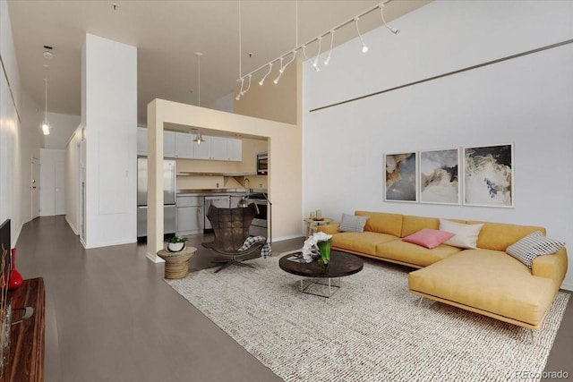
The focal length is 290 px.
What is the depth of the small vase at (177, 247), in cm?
379.7
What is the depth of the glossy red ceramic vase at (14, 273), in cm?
214.8
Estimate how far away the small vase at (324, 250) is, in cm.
318.6
